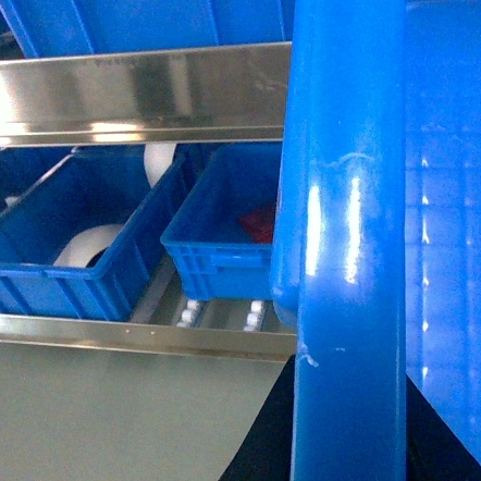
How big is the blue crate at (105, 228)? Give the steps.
True size ≈ 50.0 cm
Edge pixels: (11, 312), (183, 160)
Apparent size = √((183 − 11)² + (312 − 160)²) = 230 px
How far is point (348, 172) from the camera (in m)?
0.072
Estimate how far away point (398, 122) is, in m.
0.074
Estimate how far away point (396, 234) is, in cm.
7.1
